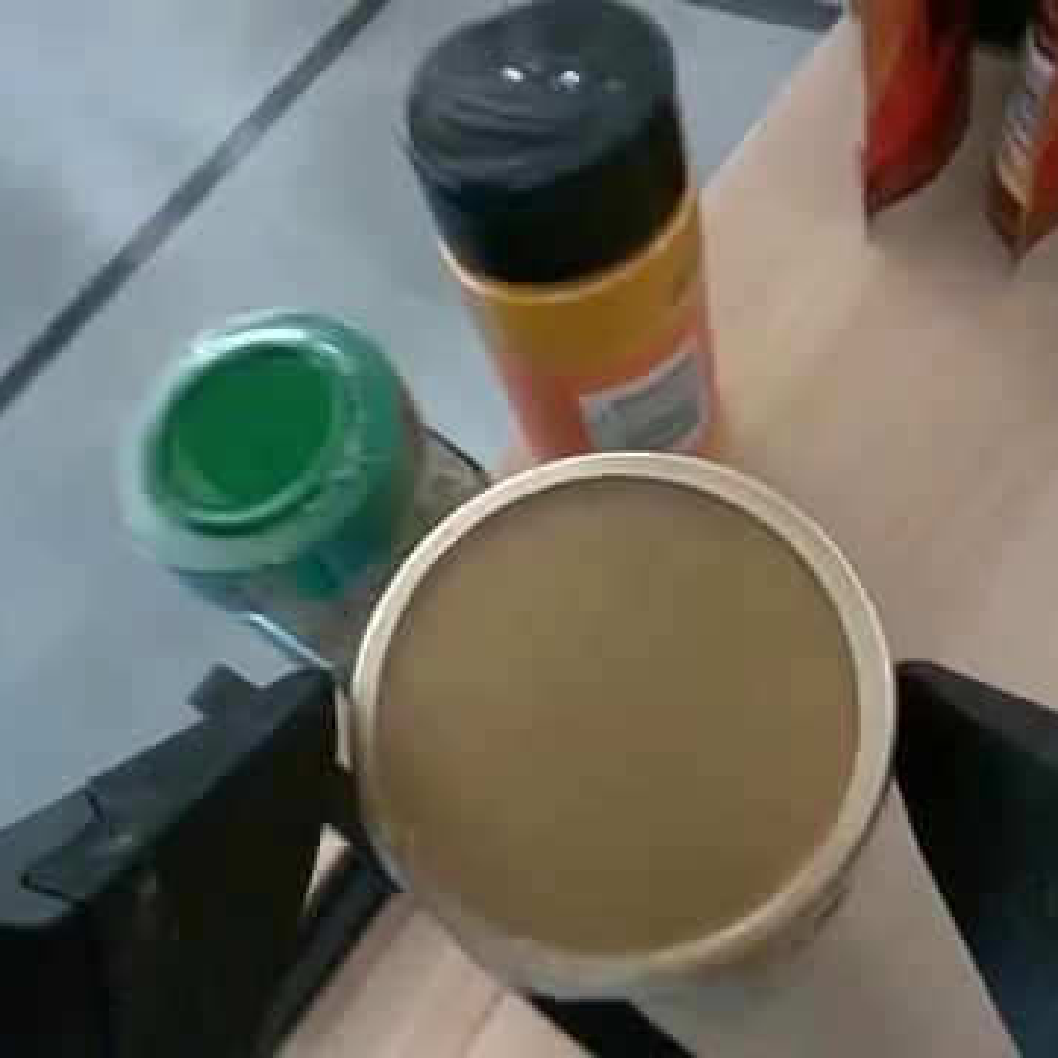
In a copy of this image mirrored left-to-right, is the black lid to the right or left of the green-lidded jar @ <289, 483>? Left
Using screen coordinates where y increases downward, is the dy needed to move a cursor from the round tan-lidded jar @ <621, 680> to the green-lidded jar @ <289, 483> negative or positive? Negative
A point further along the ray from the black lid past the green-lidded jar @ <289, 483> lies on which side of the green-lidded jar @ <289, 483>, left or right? Left
